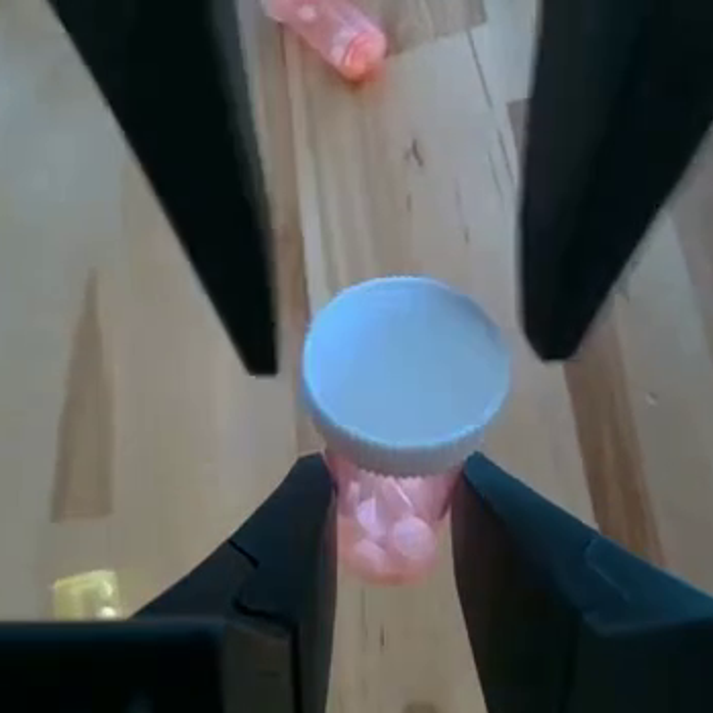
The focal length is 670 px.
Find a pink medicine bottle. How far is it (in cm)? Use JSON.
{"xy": [387, 507], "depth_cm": 9.9}
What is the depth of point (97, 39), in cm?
6.3
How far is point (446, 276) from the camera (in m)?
0.245
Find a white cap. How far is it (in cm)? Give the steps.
Position in the image: (405, 372)
Edges: (303, 375), (507, 375)
Size in the image = 507 - 303 = 204 px
True size ~ 2.4 cm
Depth = focal length * true size / size in the image = 670 * 2.4 / 204 = 7.9 cm
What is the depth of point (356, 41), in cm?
27.2
